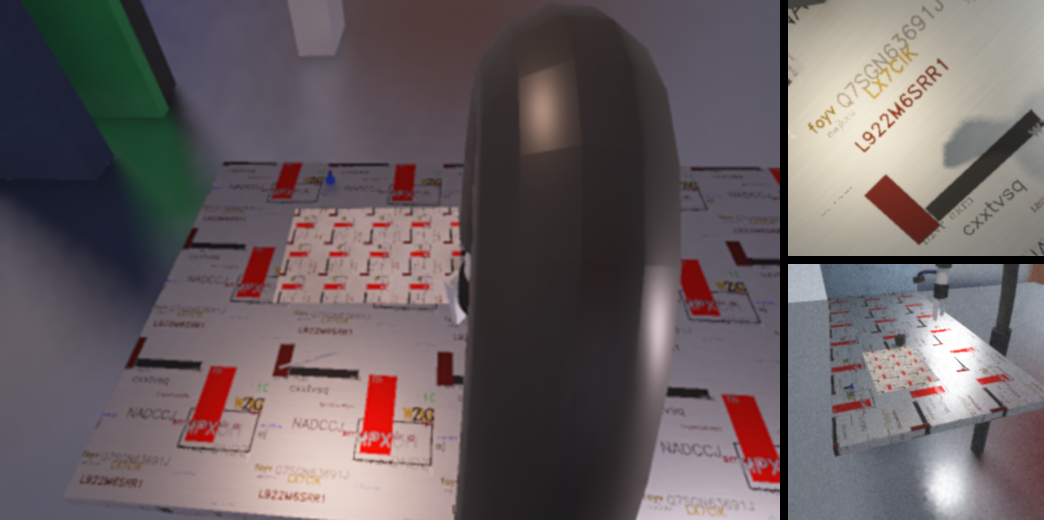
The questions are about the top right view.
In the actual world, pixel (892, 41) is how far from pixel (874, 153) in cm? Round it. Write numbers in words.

Seven centimetres.

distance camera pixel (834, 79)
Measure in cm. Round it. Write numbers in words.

Twenty-three centimetres.

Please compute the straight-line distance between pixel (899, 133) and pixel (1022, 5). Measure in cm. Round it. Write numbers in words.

Eleven centimetres.

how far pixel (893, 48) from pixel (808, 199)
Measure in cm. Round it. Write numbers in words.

Twelve centimetres.

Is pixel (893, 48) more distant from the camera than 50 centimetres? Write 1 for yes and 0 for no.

0

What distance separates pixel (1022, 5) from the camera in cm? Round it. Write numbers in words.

Twenty-one centimetres.

